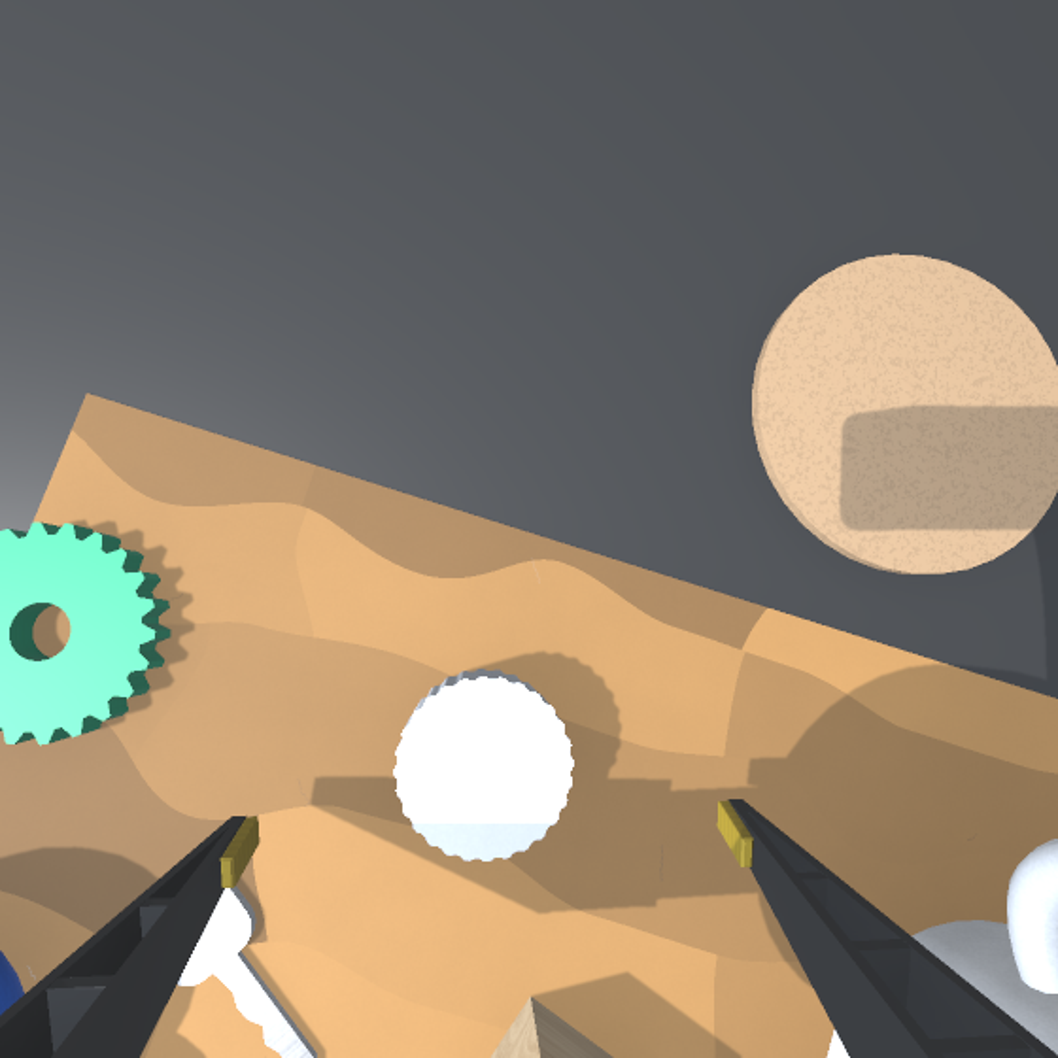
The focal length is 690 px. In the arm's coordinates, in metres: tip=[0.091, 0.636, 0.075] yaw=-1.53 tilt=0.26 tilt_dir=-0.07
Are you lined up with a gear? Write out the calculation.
Gear: at (99, 631)
Going straight down, the gripper lands at: (492, 818)
Gap right in the picture ≈ -0.087 m
Gap up in the picture ≈ 0.042 m
Picture right, in the arm's axes = (cos(yaw), sin(yaw)) = (cos(-1.53), sin(-1.53)) = (0.041, -0.999)
Picture up, in the arm's axes = (-sin(yaw), cos(yaw)) = (0.999, 0.041)
Move = gap right × picture right + gap up × picture up = -0.087 × (0.041, -0.999) + 0.042 × (0.999, 0.041) = (0.038, 0.089) m
Target = tip + move = (0.091, 0.636) + (0.038, 0.089) = (0.129, 0.725) m
Distance to move = √(0.038² + 0.089²) = 0.097 m
Lined up (within 0.02 m)? 0.097 ≥ 0.02, so no
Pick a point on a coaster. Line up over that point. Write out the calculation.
Coaster: at (909, 414)
Going straight down, the gripper lands at: (492, 818)
Gap right in the picture ≈ 0.112 m
Gap up in the picture ≈ 0.096 m
Picture right, in the arm's axes = (cos(yaw), sin(yaw)) = (cos(-1.53), sin(-1.53)) = (0.041, -0.999)
Picture up, in the arm's axes = (-sin(yaw), cos(yaw)) = (0.999, 0.041)
Move = gap right × picture right + gap up × picture up = 0.112 × (0.041, -0.999) + 0.096 × (0.999, 0.041) = (0.100, -0.108) m
Target = tip + move = (0.091, 0.636) + (0.100, -0.108) = (0.191, 0.528) m
Distance to move = √(0.100² + (-0.108)²) = 0.147 m
Lined up already (within 0.02 m)? 0.147 ≥ 0.02, so no
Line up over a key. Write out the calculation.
Key: at (242, 975)
Going straight down, the gripper lands at: (492, 818)
Gap right in the picture ≈ -0.056 m
Gap up in the picture ≈ -0.036 m
Picture right, in the arm's axes = (cos(yaw), sin(yaw)) = (cos(-1.53), sin(-1.53)) = (0.041, -0.999)
Picture up, in the arm's axes = (-sin(yaw), cos(yaw)) = (0.999, 0.041)
Move = gap right × picture right + gap up × picture up = -0.056 × (0.041, -0.999) + (-0.036) × (0.999, 0.041) = (-0.038, 0.054) m
Target = tip + move = (0.091, 0.636) + (-0.038, 0.054) = (0.053, 0.690) m
Distance to move = √((-0.038)² + 0.054²) = 0.066 m
Lined up already (within 0.02 m)? 0.066 ≥ 0.02, so no
